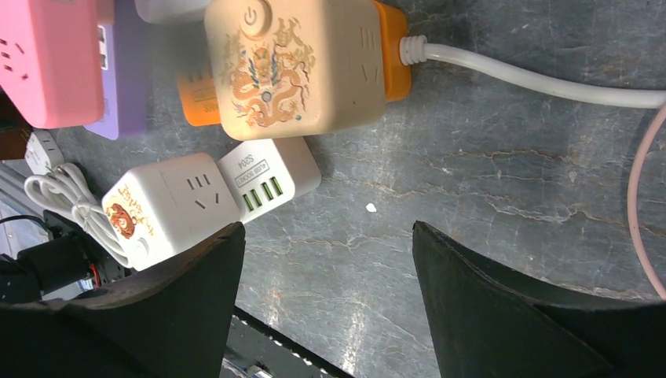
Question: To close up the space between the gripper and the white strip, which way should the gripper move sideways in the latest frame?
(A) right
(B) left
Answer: B

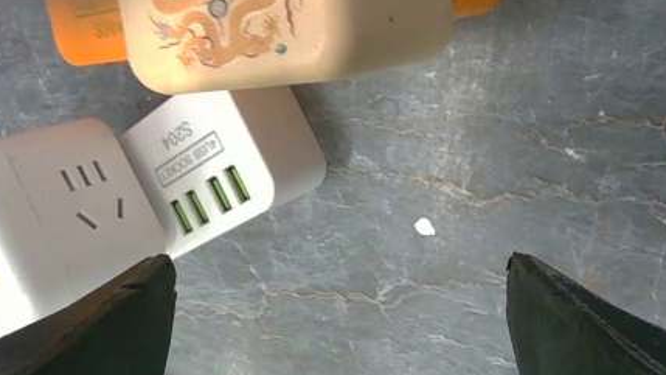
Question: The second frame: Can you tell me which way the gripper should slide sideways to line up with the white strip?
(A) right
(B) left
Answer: B

